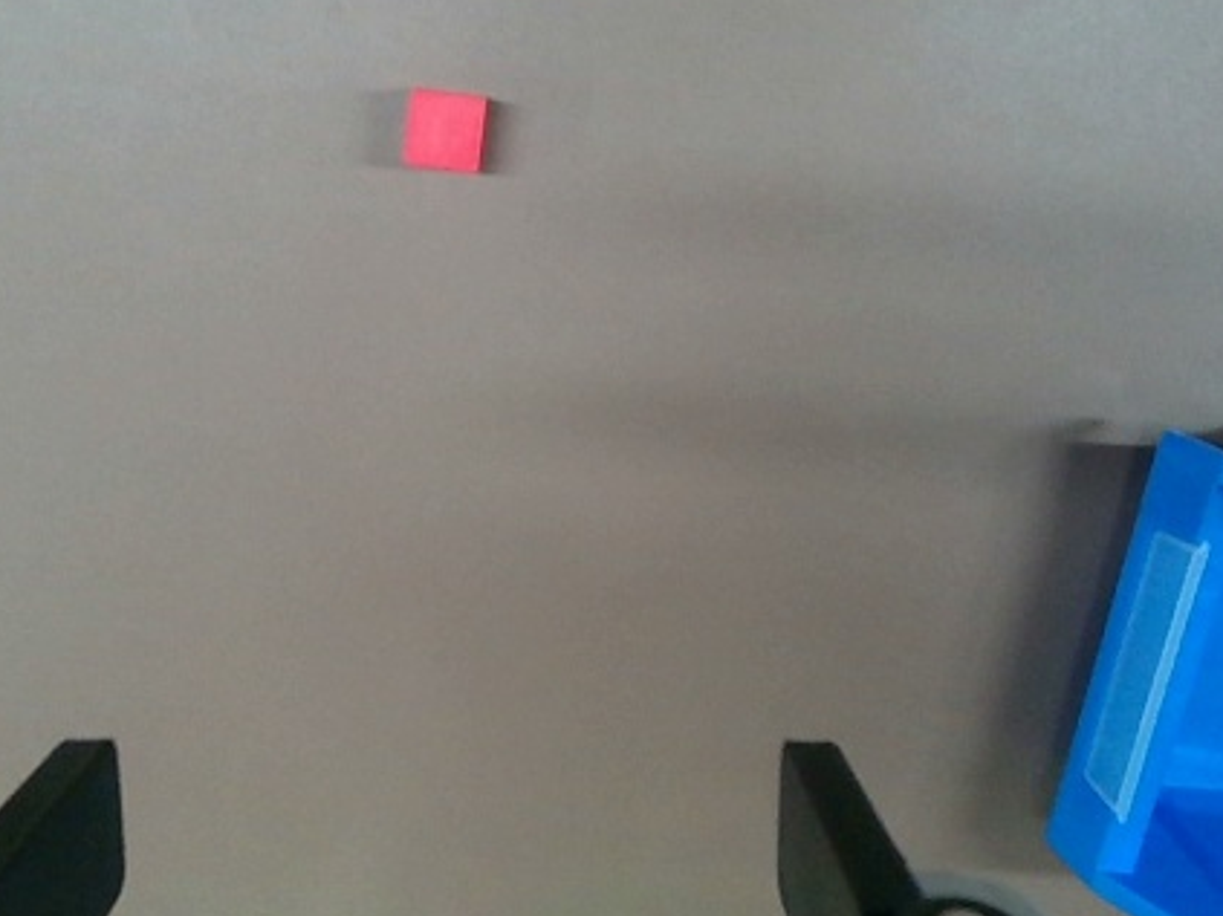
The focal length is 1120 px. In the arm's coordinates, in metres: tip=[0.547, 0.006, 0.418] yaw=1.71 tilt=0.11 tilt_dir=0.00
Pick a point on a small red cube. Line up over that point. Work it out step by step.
Small red cube: pixel (446, 119)
Where the gripper would land: (516, 349)
Offset right in the image ≈ -0.028 m
Offset up in the image ≈ 0.114 m
Image right, in the arm's axes = (cos(yaw), sin(yaw)) = (cos(1.71), sin(1.71)) = (-0.139, 0.990)
Image up, in the arm's axes = (-sin(yaw), cos(yaw)) = (-0.990, -0.139)
Move = offset right · image right + offset up · image up = -0.028 · (-0.139, 0.990) + 0.114 · (-0.990, -0.139) = (-0.109, -0.044) m
Target = tip + move = (0.547, 0.006) + (-0.109, -0.044) = (0.438, -0.038) m
Length of the move = √((-0.109)² + (-0.044)²) = 0.118 m
Lined up already (within 0.02 m)? 0.118 ≥ 0.02, so no
